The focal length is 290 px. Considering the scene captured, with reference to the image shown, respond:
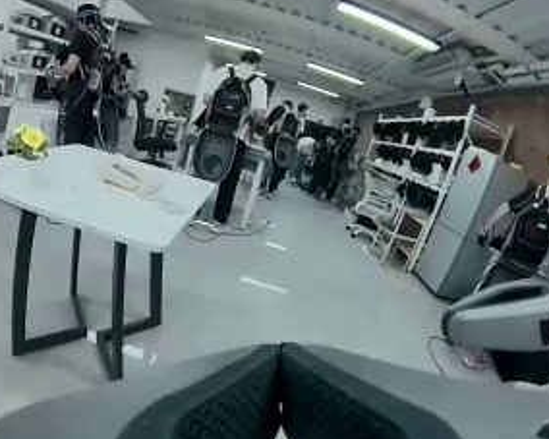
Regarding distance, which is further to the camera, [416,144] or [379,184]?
[379,184]

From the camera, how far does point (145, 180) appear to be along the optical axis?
0.888m

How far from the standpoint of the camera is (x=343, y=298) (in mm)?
2225

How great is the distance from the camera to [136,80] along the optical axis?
4.967m

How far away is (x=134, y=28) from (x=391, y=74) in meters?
4.995

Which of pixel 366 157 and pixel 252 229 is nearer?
pixel 252 229

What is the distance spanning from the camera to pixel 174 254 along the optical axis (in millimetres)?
2059

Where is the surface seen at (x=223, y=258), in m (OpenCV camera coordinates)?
(-0.401, 0.304, 2.254)

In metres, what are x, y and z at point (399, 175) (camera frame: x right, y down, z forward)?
(1.861, -0.659, 4.110)

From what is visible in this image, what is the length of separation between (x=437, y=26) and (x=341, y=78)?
2451 mm

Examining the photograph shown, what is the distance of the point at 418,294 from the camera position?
8.860 feet

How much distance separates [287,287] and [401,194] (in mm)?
2575

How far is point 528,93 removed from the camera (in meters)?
2.596

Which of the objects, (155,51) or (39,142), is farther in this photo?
(155,51)

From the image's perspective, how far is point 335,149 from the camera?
4.943 metres

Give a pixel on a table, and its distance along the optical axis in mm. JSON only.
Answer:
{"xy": [93, 194], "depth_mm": 772}

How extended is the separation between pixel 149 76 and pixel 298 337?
533.1 centimetres

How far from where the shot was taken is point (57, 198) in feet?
2.185
